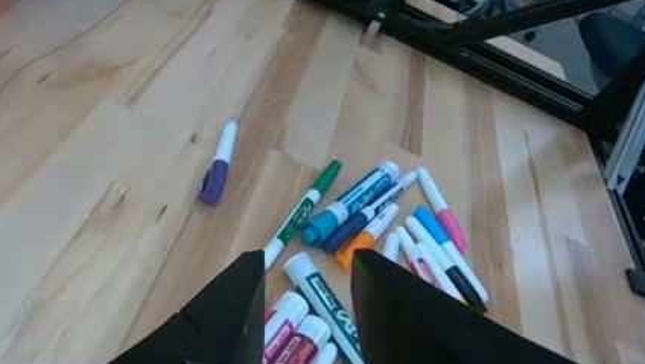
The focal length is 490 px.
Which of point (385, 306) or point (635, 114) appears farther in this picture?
point (635, 114)

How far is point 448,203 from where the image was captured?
0.446m

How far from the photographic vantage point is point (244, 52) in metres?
0.475

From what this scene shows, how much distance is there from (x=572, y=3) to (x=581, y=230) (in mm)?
252

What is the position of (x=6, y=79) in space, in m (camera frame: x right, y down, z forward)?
(-0.225, -0.073, 0.328)

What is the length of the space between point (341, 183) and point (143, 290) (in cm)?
18.7

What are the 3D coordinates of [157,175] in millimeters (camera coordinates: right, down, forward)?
(-114, -4, 329)

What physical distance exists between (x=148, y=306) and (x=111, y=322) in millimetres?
22

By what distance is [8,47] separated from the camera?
0.350 m

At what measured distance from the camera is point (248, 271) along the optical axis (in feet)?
0.300

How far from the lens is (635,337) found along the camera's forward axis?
1.412 feet

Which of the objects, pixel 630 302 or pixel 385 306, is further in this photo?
pixel 630 302

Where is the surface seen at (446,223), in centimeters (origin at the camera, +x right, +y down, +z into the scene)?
(9.9, 3.3, 41.2)

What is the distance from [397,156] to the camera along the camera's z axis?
1.522ft

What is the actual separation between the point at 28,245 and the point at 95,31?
0.734 ft

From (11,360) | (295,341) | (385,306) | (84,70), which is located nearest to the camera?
(385,306)

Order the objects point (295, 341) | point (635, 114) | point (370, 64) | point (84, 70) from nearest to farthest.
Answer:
point (295, 341) < point (84, 70) < point (370, 64) < point (635, 114)

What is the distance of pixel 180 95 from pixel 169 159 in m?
0.075

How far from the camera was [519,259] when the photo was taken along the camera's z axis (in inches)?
17.12

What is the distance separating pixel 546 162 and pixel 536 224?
0.406ft

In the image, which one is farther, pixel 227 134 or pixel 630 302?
pixel 630 302

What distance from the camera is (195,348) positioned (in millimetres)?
62

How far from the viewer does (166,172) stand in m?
0.335
